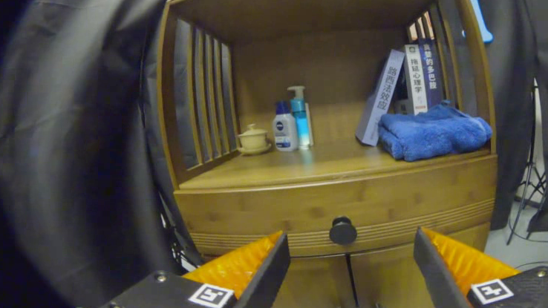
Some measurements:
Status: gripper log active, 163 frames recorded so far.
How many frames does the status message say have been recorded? The status message says 163 frames have been recorded.
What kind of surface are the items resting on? A wooden cabinet shelf
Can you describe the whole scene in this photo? A wooden cabinet with slatted sides has an open shelf holding a small cream lidded pot, some bottles, a few books and a folded blue cloth. Below the shelf are a drawer front with a dark round knob and cabinet doors. Two gripper fingers with orange pads and black-and-white markers reach in from the bottom, and dark fabric hangs on the left.
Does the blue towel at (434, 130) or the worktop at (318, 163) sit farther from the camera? the worktop
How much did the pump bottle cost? The photo doesn't show a price, so I can't tell what it cost.
